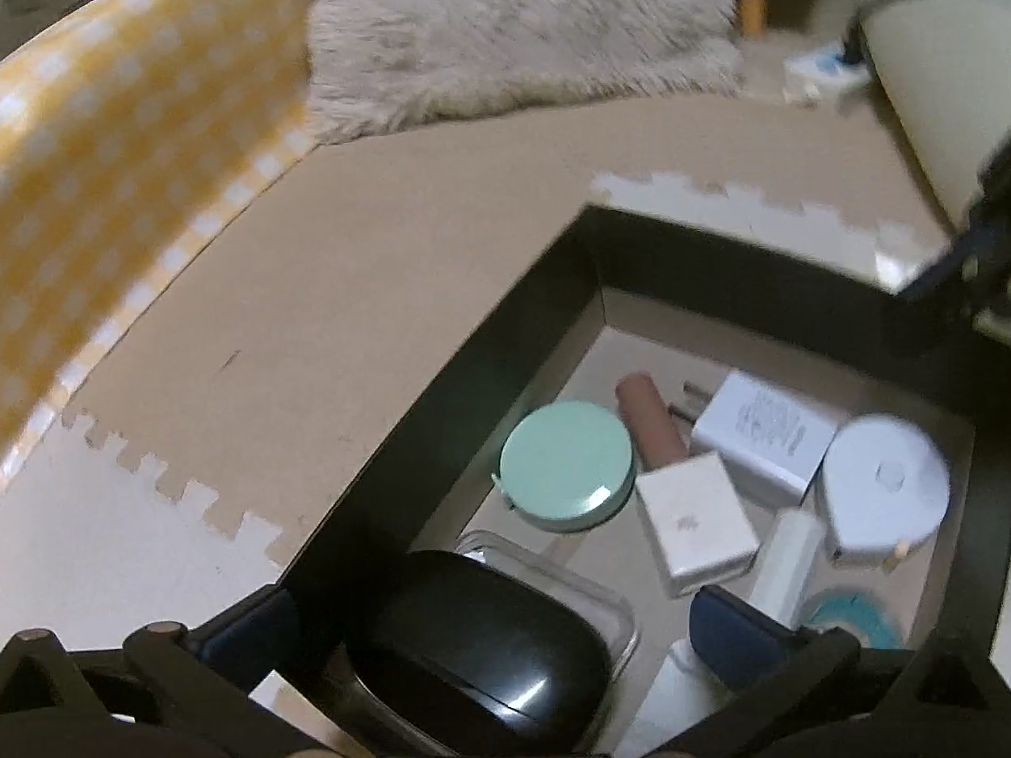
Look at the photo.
the white cube located at [695, 524] ↔ the mint round tin located at [566, 467] distance (centimetres): 5.2
the black case located at [480, 657] ↔ the black tray located at [994, 508] distance (centimetres): 16.1
the mint round tin_width (centimetres): 5.1
the white cube vs the black case farther: white cube
the black tray-the mint round tin closer to camera: black tray
